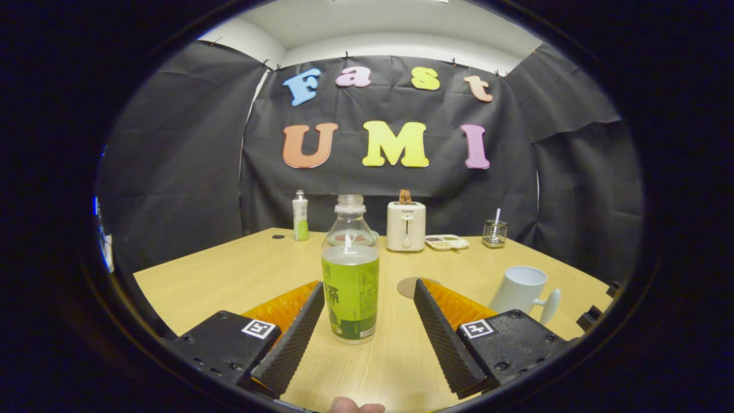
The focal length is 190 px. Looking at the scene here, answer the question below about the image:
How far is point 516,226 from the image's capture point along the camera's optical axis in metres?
0.81

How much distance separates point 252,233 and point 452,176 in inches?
43.36

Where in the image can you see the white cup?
(520,291)

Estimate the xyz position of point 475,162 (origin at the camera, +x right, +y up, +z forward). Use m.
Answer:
(0.538, 0.289, 0.829)

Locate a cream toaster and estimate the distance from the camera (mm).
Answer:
[406, 226], 558 mm

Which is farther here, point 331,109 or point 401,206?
point 331,109

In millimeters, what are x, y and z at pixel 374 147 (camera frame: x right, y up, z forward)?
(10, 356, 864)

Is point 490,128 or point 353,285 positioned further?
point 490,128

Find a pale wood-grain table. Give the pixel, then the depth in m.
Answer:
(229, 276), 0.282 m

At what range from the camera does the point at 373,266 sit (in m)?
0.16

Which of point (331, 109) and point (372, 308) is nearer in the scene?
point (372, 308)

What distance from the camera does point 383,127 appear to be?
86.2 centimetres

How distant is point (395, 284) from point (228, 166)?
97.3 cm

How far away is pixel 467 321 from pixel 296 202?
65.8cm

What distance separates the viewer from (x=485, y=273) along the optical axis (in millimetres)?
374

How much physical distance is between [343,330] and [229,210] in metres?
0.93

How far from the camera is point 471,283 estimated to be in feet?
1.08

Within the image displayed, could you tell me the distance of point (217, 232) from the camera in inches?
25.99

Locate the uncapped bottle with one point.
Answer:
[351, 276]

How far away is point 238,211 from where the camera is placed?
0.80 m

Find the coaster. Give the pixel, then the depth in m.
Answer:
[408,286], 0.337 m

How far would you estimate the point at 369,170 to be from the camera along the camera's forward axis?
86.1 centimetres
